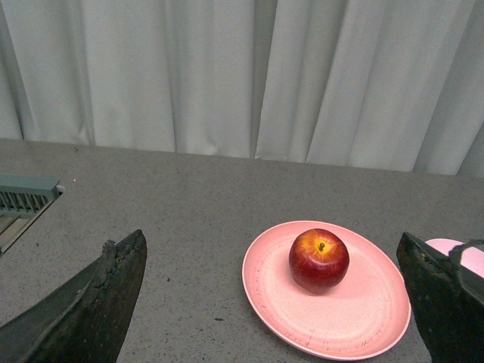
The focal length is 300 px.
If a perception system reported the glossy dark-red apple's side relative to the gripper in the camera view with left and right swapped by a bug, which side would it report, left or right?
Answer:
Left
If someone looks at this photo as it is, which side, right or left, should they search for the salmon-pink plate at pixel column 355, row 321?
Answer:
Right
